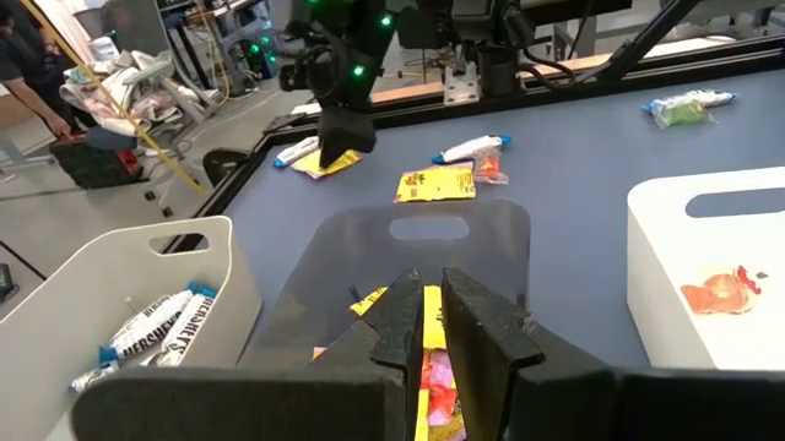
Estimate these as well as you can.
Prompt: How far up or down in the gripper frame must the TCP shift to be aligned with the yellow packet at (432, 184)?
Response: down: 5.0 cm

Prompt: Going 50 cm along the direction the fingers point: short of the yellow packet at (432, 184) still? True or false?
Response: false

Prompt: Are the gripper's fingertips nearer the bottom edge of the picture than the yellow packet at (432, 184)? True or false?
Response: true

